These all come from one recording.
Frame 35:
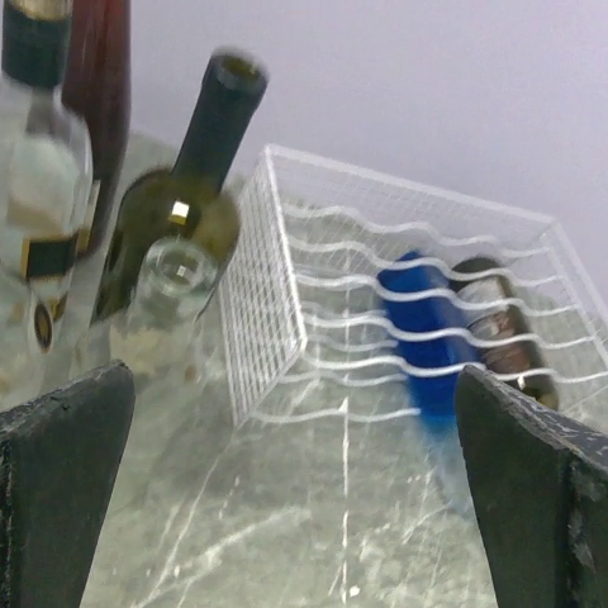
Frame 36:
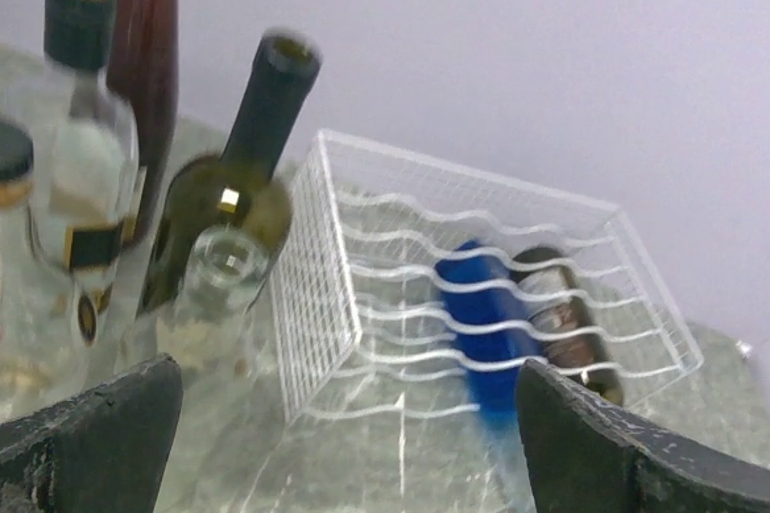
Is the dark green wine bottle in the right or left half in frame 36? left
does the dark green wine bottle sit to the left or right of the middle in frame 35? left
